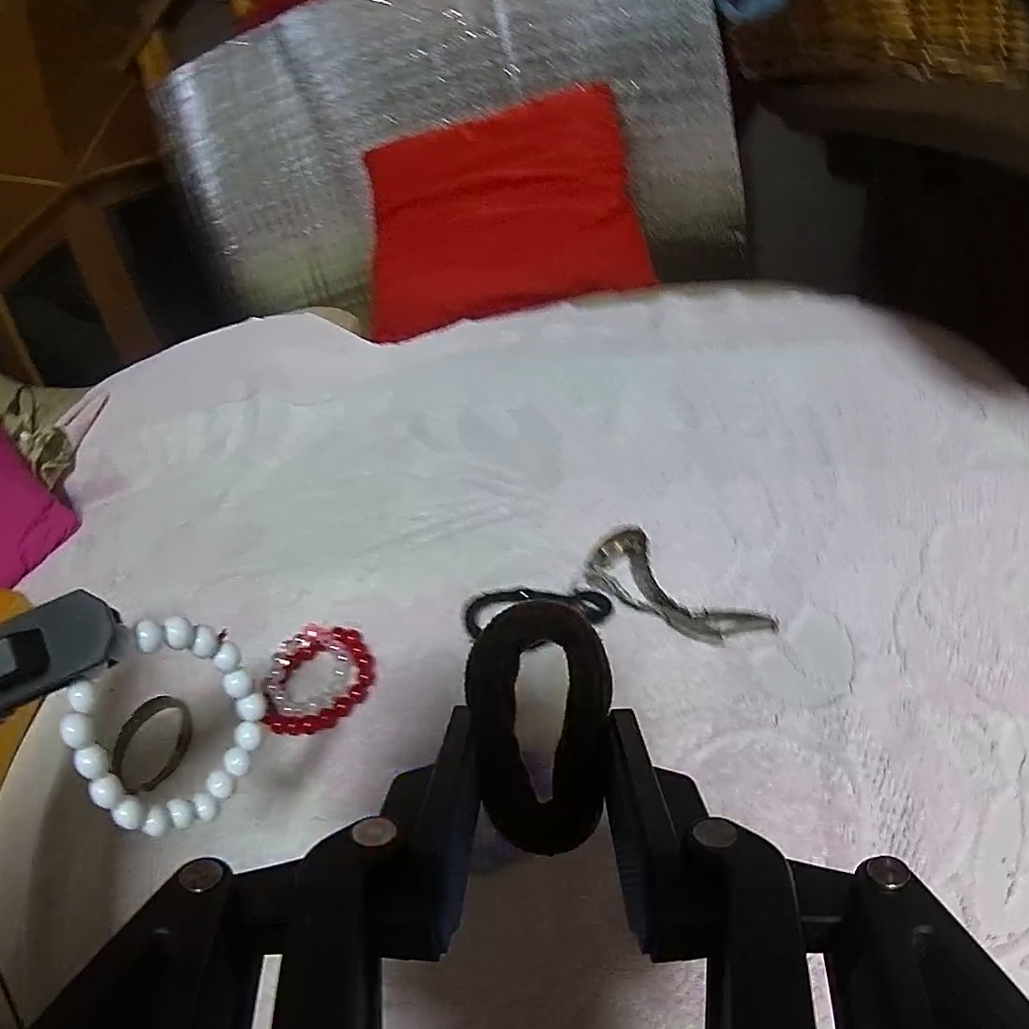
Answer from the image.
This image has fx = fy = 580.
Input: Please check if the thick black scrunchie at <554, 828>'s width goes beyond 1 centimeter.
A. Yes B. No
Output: A
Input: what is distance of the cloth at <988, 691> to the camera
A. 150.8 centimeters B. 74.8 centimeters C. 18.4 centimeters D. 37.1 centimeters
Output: C
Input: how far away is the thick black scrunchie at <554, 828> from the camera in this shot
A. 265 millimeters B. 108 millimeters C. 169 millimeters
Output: B
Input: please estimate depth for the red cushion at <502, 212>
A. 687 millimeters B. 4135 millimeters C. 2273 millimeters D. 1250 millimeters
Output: A
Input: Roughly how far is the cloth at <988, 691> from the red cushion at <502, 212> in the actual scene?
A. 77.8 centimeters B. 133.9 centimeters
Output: A
